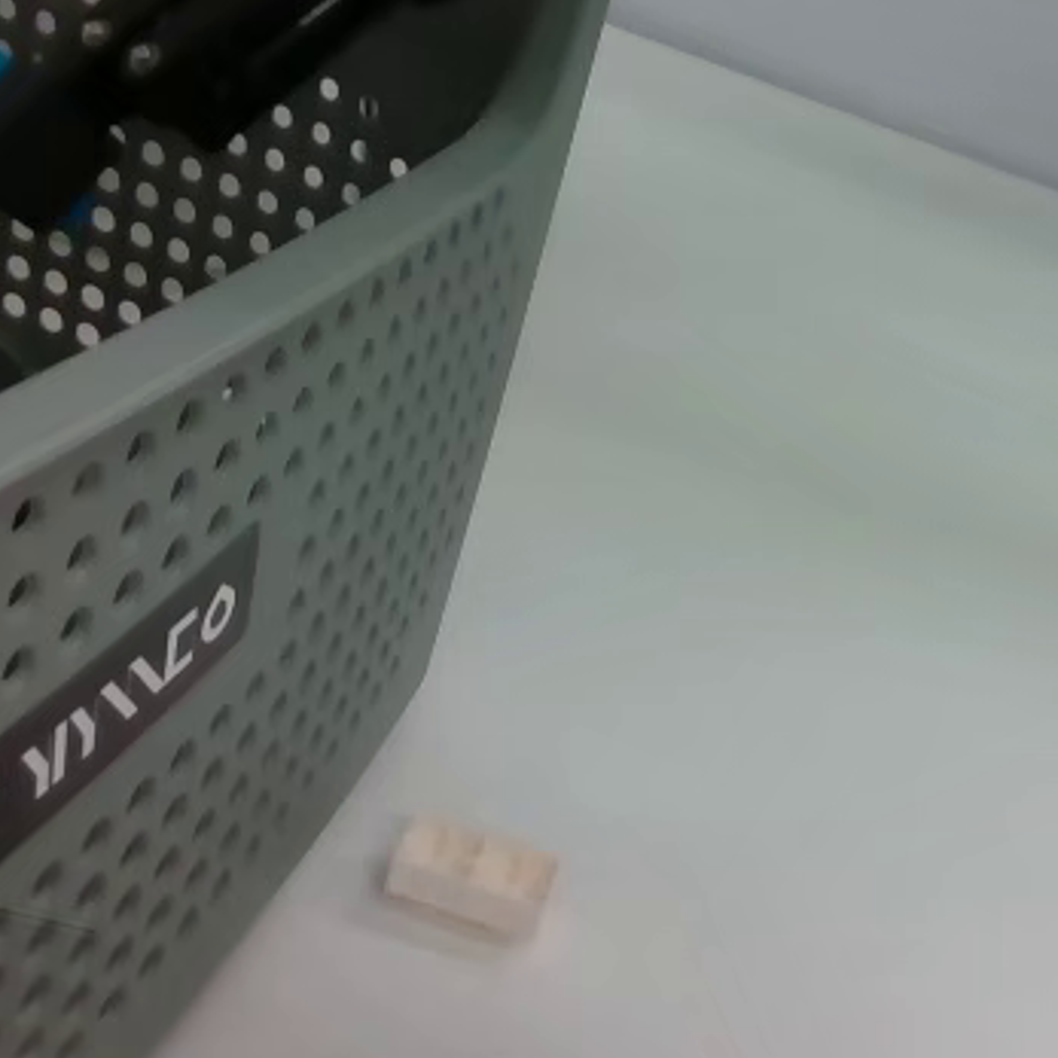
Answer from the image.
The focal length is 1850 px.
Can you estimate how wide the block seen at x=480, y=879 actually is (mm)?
17 millimetres
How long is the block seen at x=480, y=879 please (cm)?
3.0 centimetres
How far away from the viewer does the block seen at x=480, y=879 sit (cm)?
35.9 centimetres
